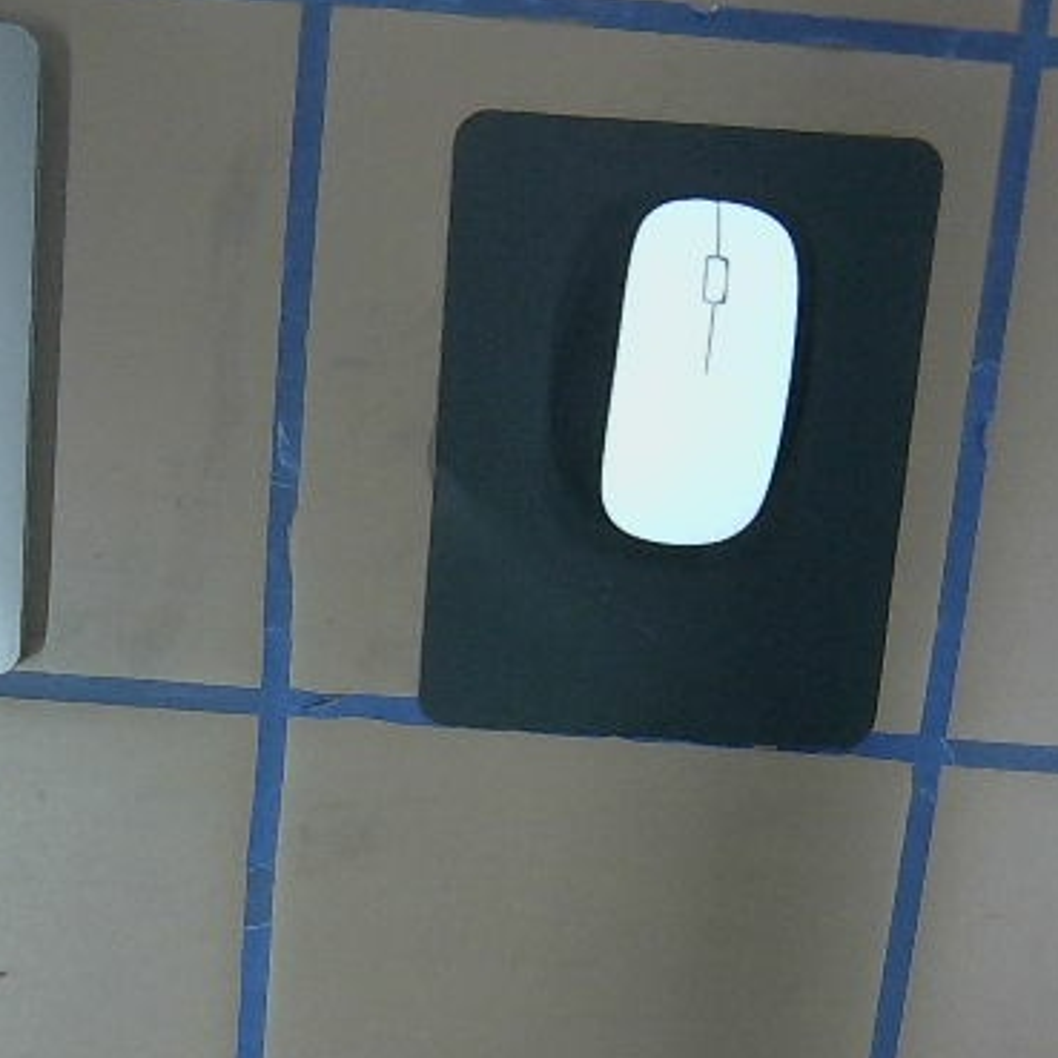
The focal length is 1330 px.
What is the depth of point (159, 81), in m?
0.44
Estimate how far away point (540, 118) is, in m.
0.44
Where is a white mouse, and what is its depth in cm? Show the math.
Position in the image: (695, 417)
Opposite edges: (679, 543), (725, 202)
Apparent span = √((725 − 679)² + (543 − 202)²) = 344 px
Real span ≈ 11.2 cm
Depth = focal length × real span ÷ apparent span = 1330 × 11.2 ÷ 344 = 43.3 cm
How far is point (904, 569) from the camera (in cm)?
47.1
